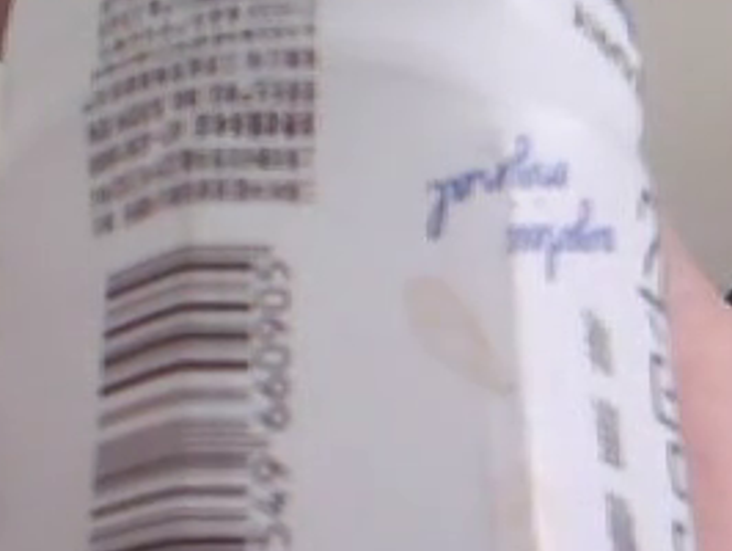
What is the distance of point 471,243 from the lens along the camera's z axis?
0.320 ft

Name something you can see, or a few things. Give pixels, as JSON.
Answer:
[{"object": "clear bottle", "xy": [331, 370]}]

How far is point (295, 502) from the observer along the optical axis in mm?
86

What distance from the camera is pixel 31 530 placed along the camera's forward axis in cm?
9.2

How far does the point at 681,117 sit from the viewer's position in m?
0.47

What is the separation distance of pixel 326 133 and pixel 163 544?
0.106 feet

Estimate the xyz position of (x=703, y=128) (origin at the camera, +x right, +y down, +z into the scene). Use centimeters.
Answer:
(11.5, -5.0, 46.9)

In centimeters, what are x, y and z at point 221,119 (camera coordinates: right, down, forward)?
(-1.1, -1.2, 10.1)

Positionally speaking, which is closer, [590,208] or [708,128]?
[590,208]

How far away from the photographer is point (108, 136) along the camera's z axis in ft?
0.34

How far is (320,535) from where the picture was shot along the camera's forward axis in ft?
0.28

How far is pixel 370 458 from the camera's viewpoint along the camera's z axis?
0.289 feet

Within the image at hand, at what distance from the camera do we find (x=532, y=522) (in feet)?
0.29

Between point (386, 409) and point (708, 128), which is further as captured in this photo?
point (708, 128)

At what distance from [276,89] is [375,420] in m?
0.03

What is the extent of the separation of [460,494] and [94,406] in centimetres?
2.6
